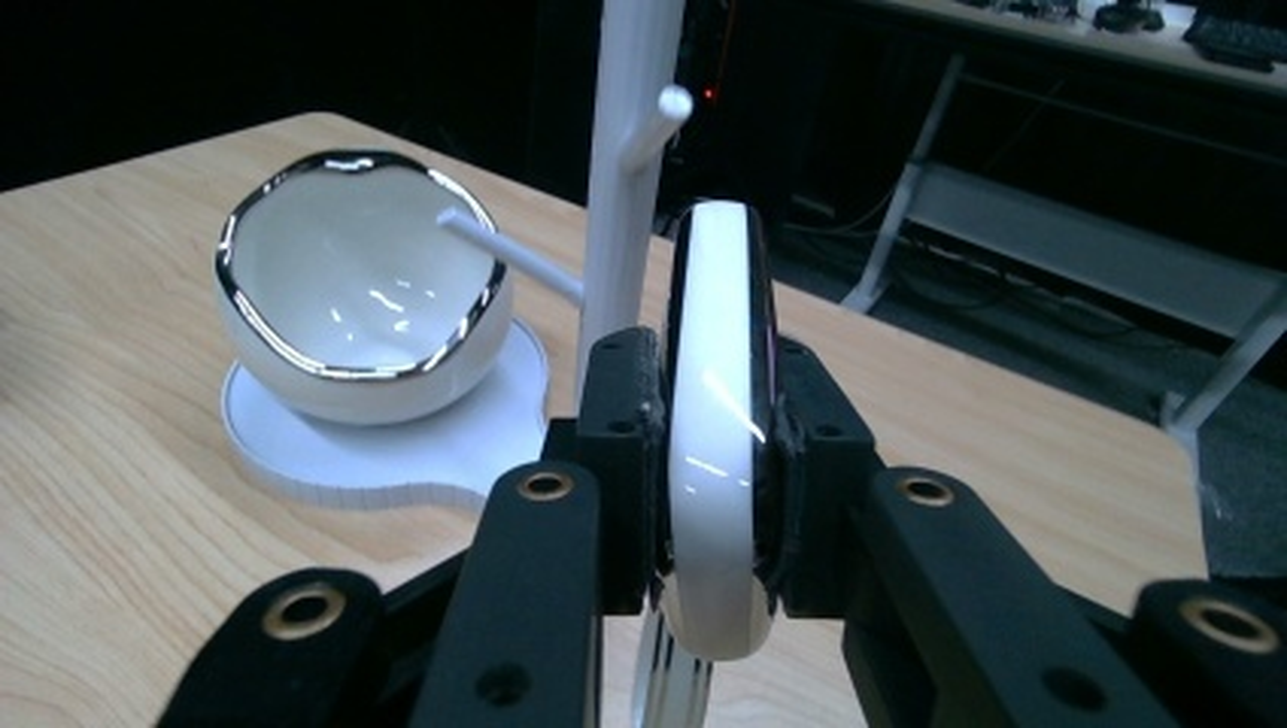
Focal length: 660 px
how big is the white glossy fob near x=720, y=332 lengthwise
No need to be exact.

7 centimeters

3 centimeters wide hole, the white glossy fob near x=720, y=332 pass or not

yes

